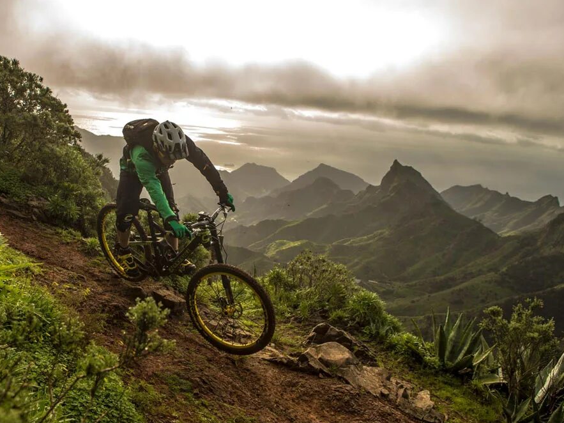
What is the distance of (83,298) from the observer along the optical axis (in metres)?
5.29

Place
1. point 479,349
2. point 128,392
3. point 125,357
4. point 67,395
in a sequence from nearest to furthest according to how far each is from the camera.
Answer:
point 125,357 < point 67,395 < point 128,392 < point 479,349

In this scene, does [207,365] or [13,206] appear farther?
[13,206]

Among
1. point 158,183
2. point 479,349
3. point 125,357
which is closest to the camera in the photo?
point 125,357

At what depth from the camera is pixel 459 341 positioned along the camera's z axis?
7.53 meters

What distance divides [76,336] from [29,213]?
8449mm

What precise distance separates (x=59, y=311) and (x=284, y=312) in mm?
5769

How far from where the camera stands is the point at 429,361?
722 cm

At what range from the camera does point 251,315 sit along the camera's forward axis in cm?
552

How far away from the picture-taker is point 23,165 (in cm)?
1071

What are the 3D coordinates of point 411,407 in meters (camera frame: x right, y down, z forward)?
(2.03, 3.09, 5.53)

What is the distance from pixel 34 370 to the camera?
3.03 metres

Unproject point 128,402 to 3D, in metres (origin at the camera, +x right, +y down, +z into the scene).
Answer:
(-1.49, 1.85, 3.34)

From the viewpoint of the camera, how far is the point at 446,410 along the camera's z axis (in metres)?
5.84

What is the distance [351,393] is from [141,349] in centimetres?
431

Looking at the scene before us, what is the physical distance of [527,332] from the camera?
6231mm

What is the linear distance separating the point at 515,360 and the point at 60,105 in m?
16.7

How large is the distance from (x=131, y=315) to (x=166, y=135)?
3.68 m

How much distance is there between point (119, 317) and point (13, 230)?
14.4 ft

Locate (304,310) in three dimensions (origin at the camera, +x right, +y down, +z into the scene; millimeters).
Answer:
(566, 2475, 8687)

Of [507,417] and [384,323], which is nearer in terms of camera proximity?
[507,417]

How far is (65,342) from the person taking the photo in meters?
2.23
